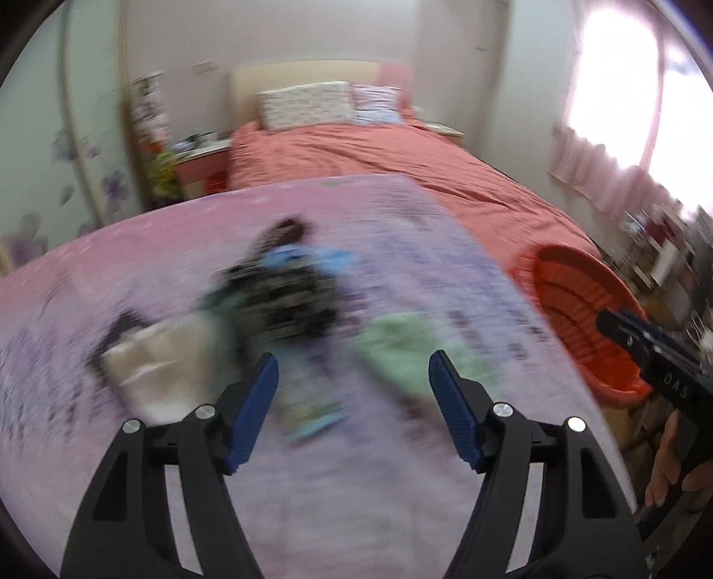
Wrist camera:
Q1. the depth at the shiny cream packet at (152, 370)?
A1. 130 millimeters.

Q2. Does the spot at pixel (210, 373) appear deeper in the image than the spot at pixel (268, 121)? Return a boolean.
A2. False

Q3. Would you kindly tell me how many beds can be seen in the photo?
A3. There is one bed in the photo.

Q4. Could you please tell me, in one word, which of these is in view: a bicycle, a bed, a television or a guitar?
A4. Bed.

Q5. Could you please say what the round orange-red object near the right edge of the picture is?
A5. It is a plastic basket with slotted sides.

